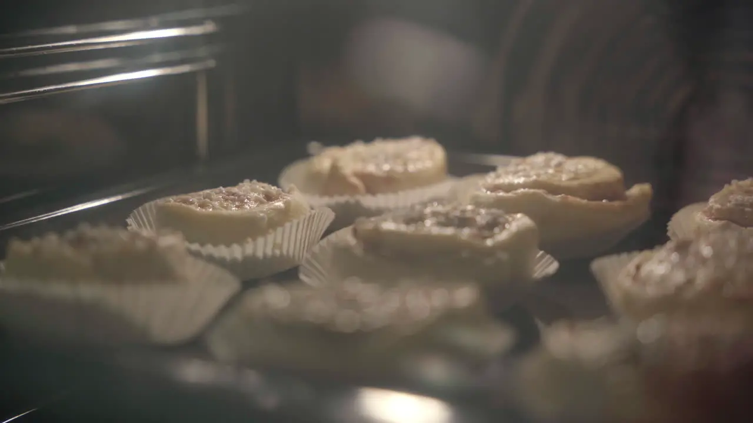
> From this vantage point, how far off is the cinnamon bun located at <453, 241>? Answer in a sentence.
By my estimate, the cinnamon bun located at <453, 241> is 37.8 cm from the camera.
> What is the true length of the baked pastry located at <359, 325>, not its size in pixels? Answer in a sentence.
Tip to tip, the baked pastry located at <359, 325> measures about 8.6 cm.
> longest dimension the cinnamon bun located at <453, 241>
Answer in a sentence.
At full length, the cinnamon bun located at <453, 241> measures close to 6.3 cm.
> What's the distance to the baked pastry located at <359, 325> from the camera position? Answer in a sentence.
The camera sees the baked pastry located at <359, 325> at a depth of 32.0 cm.
